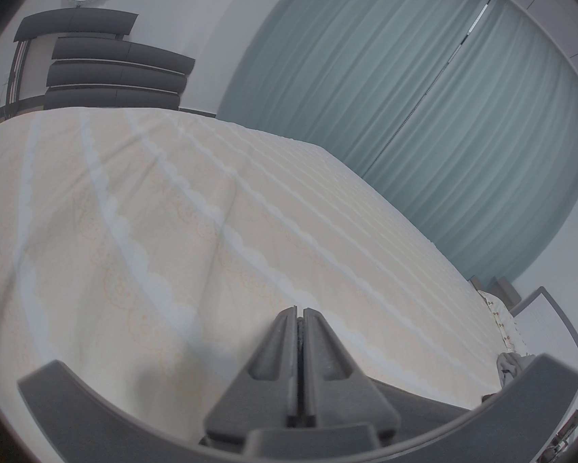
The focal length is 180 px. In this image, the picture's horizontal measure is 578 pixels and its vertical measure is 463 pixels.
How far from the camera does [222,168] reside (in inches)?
8.95

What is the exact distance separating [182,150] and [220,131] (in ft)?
0.53

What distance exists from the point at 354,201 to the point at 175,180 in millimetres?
425

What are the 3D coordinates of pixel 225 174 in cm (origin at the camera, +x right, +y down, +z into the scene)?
(-8.4, -7.4, 21.9)

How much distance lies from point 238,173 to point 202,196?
8.7cm

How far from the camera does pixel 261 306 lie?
0.12m

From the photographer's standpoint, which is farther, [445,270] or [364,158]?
[364,158]

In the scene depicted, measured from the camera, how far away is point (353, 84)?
1.00 metres

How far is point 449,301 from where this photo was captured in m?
0.33

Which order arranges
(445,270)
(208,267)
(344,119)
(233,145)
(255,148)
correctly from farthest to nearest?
(344,119), (445,270), (255,148), (233,145), (208,267)

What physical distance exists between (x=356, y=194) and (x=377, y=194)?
1.305 ft

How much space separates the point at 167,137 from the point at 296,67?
5.173 feet

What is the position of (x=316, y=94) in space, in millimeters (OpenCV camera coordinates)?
(204, -1088, 1161)

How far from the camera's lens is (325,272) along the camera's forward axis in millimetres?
184

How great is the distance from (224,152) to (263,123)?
1.50 metres

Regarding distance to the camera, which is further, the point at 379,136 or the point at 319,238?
the point at 379,136

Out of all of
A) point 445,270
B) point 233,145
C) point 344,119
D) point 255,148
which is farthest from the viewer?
point 344,119

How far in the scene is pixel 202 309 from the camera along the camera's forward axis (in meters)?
0.10

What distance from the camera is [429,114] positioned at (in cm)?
82.7

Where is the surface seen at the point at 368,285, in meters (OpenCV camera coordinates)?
(0.099, 0.069, 0.206)

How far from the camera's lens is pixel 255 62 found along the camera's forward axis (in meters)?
1.27

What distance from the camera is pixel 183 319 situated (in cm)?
8.8

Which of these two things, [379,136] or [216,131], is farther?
[379,136]
